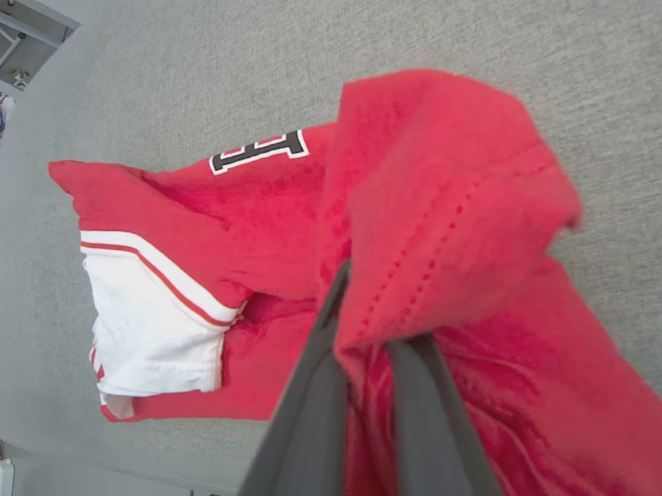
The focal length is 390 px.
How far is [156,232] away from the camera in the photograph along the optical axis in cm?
23.4

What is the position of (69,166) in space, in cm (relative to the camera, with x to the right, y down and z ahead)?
(-17.4, -5.5, 26.5)

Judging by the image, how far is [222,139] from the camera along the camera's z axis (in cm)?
24.8

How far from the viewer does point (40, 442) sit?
1.307 ft

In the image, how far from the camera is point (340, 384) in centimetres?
6.9

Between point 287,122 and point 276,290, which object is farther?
point 287,122

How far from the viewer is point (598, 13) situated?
134 millimetres

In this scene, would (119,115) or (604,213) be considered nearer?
(604,213)

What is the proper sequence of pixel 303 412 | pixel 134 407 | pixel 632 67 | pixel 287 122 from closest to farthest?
pixel 303 412 < pixel 632 67 < pixel 287 122 < pixel 134 407

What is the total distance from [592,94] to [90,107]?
41.2cm

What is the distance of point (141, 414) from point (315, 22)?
0.907 feet

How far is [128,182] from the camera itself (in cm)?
24.5

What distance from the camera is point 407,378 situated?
2.70 inches

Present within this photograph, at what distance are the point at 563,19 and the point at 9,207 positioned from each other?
1.939ft

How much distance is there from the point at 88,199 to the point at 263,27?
0.521 ft

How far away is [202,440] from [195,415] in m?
0.021

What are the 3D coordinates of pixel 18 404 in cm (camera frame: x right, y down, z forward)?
(-33.0, 16.5, 42.6)

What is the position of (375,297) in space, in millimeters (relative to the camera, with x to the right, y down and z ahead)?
(8, 9, 72)

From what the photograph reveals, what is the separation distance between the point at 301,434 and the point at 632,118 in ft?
0.484

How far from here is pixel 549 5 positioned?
0.473 ft

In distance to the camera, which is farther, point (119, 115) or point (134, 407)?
point (119, 115)

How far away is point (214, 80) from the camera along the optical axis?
260 mm

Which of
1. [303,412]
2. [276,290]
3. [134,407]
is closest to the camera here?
[303,412]
